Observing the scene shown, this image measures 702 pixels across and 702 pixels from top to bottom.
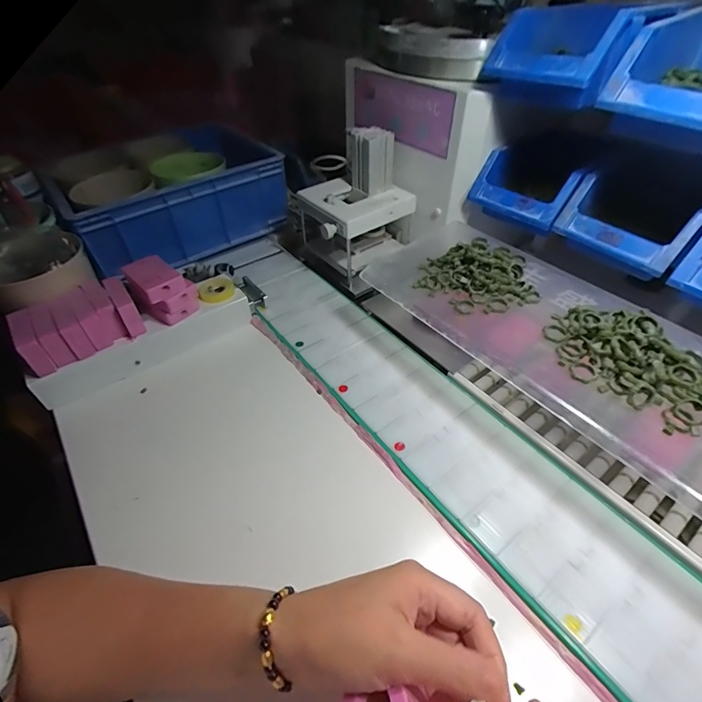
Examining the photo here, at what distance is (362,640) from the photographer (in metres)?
0.206

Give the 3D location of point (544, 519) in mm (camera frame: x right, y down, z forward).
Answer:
(170, 148, 351)

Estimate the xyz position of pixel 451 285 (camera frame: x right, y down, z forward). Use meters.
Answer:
(0.107, -0.070, 0.430)

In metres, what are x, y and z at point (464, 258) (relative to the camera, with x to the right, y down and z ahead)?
(0.123, -0.101, 0.438)

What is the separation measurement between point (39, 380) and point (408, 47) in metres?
0.579

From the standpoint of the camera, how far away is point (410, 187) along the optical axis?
0.587 meters

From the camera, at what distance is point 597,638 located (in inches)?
11.42

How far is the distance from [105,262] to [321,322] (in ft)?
1.092

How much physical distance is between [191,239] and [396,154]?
0.337m

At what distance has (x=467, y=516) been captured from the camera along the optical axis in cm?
35.5

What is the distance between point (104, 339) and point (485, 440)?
424mm

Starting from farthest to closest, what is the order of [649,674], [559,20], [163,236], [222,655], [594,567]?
[163,236], [559,20], [594,567], [649,674], [222,655]

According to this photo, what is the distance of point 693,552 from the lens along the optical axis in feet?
1.105

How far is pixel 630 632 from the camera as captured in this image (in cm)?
29.1

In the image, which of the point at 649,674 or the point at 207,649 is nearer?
the point at 207,649

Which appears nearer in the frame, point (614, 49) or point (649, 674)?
point (649, 674)

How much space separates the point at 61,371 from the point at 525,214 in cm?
55.5

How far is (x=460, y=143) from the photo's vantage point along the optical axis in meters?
0.506

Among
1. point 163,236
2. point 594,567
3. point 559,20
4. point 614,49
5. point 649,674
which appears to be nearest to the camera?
point 649,674

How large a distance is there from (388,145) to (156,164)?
342mm

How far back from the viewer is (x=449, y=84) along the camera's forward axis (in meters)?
0.480

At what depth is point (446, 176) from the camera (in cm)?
53.7

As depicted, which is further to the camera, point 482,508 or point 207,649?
point 482,508
